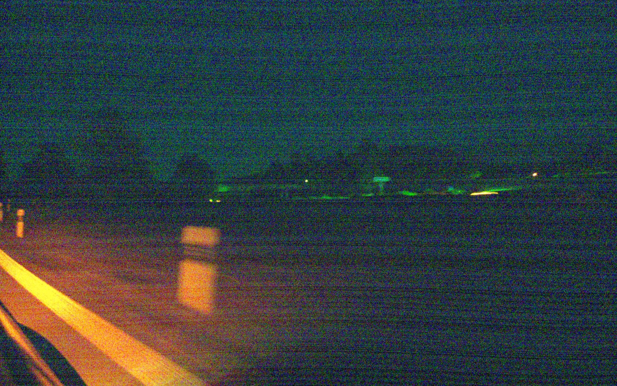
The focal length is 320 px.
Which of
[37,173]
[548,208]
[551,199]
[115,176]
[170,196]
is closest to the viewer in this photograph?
[548,208]

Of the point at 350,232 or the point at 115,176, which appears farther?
the point at 115,176

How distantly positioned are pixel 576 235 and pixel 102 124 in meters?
41.7

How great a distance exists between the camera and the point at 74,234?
1322cm

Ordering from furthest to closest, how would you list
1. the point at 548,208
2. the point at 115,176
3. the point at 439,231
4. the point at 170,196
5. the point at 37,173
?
the point at 37,173
the point at 170,196
the point at 115,176
the point at 548,208
the point at 439,231

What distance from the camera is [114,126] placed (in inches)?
1403

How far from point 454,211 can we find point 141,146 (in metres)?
33.3

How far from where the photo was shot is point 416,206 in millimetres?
33920

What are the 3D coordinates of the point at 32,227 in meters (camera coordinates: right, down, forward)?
(-14.00, 1.79, 16.53)

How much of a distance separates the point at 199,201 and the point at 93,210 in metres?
28.7

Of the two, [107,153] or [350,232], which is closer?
[350,232]

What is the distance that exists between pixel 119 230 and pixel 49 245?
18.3 feet

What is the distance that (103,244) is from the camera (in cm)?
1048

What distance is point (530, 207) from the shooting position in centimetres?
2235

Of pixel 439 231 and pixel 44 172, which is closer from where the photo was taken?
pixel 439 231

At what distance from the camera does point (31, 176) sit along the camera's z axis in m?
65.4

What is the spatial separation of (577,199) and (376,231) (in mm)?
18559

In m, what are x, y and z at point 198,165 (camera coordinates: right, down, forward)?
(-24.80, -6.09, 75.53)

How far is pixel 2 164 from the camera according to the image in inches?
2044

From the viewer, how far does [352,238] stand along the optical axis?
11211mm

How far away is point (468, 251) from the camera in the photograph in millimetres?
8058

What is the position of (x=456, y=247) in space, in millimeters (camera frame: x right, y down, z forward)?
(4049, 1436, 8481)

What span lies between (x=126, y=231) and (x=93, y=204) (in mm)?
25287
